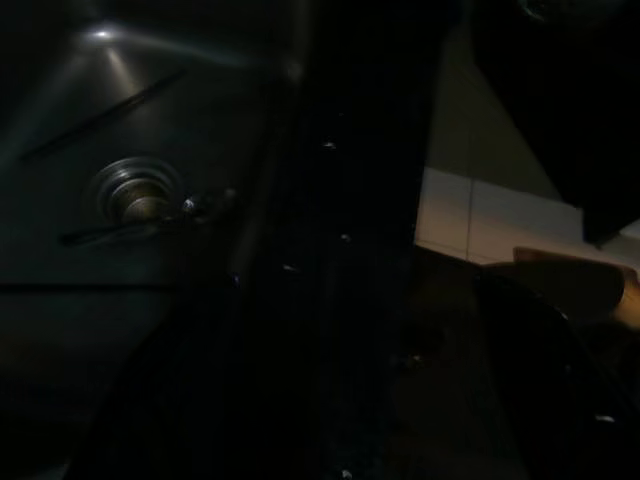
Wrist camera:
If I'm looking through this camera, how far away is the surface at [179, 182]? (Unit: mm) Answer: The z-distance from the camera to the surface at [179, 182] is 485 mm.
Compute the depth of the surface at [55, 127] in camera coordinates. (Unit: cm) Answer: From the lens, the surface at [55, 127] is about 48.9 cm away.
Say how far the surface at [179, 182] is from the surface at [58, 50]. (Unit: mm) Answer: Measured in 3D, the distance from the surface at [179, 182] to the surface at [58, 50] is 229 mm.
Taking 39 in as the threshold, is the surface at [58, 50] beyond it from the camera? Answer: No
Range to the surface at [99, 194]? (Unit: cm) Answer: The range from the camera to the surface at [99, 194] is 46.5 cm.
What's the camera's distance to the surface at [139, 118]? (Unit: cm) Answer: From the viewpoint of this photo, the surface at [139, 118] is 51.5 cm away.
